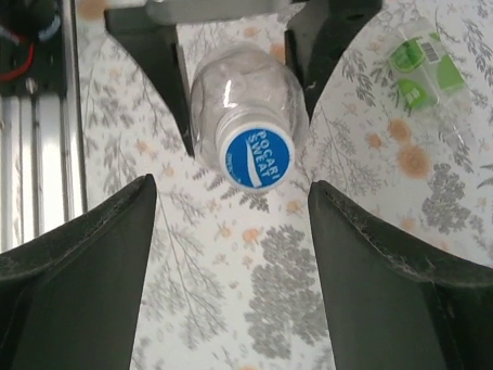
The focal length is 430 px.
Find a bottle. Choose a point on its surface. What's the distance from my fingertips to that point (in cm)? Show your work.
Where the fingertips would meet: pixel (231, 187), depth ≈ 14.9 cm
Bottle: pixel (432, 86), depth ≈ 49.3 cm
Forward = object depth - fingertip depth = 49.3 - 14.9 = 34.4 cm
Right of the fingertips ≈ 23.0 cm
Down from the fingertips ≈ -7.3 cm
Distance = sqrt(forward^2 + right^2 + down^2) = sqrt(34.4^2 + 23.0^2 + (-7.3)^2) = 42.0 cm
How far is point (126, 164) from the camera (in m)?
0.465
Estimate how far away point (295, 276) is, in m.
0.446
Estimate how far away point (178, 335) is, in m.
0.410
